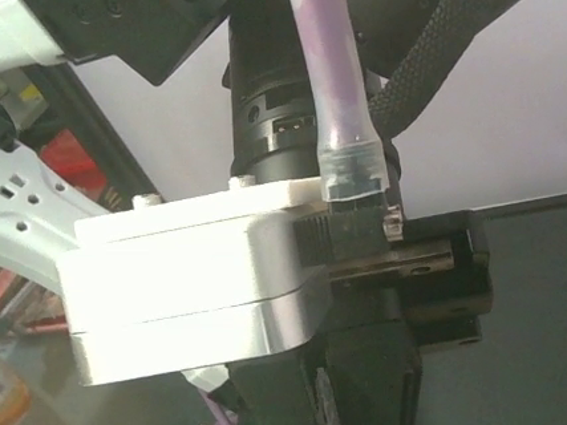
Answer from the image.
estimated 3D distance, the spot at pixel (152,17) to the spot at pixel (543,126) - 52 centimetres
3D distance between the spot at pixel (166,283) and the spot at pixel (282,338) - 2 centimetres
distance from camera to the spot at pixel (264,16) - 20 centimetres
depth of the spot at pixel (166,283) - 10 centimetres
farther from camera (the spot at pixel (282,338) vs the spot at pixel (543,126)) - The spot at pixel (543,126)
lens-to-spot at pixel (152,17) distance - 18 centimetres
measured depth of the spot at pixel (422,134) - 63 centimetres
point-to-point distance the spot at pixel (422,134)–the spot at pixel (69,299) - 57 centimetres
